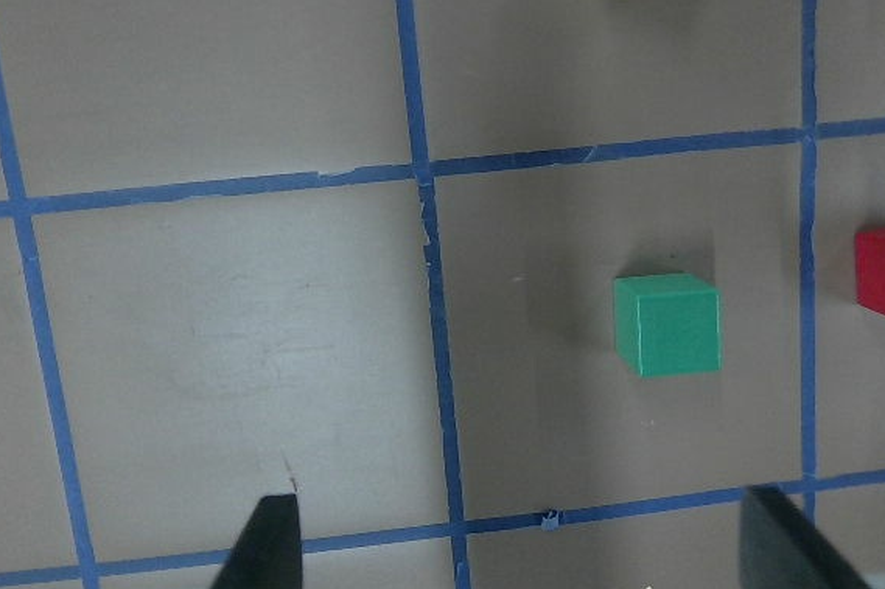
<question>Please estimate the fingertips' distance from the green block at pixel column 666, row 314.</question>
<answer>around 11 inches</answer>
